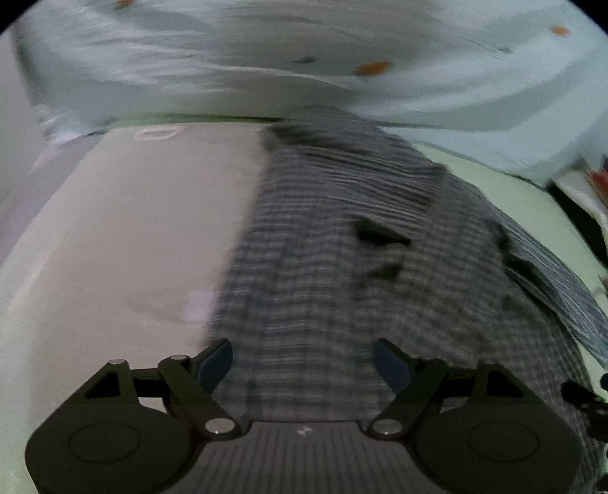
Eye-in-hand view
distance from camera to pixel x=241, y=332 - 7.7 inches
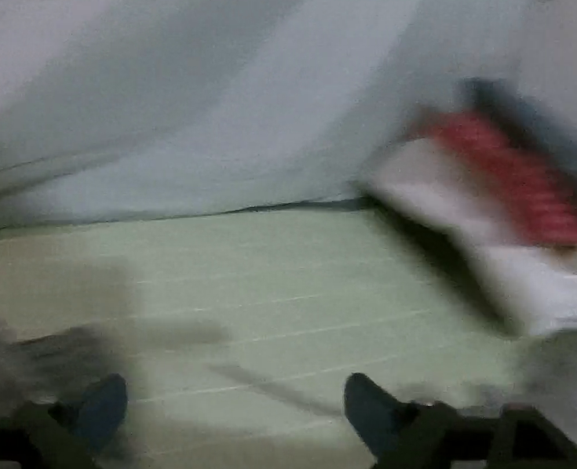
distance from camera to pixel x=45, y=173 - 16.8 inches
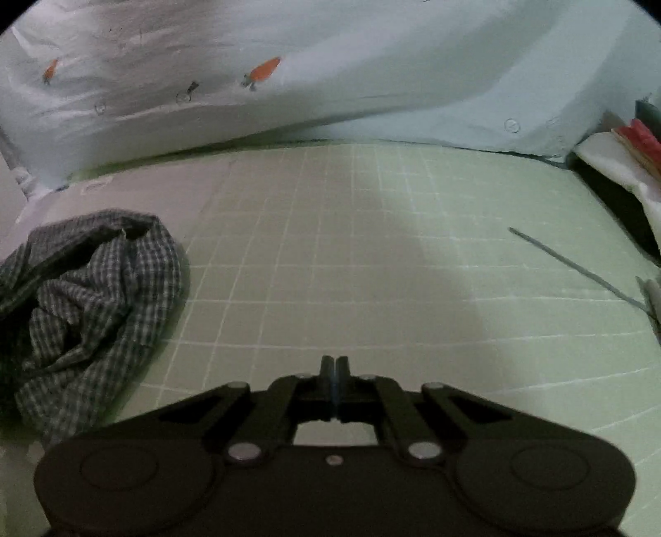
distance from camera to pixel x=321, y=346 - 9.3 inches
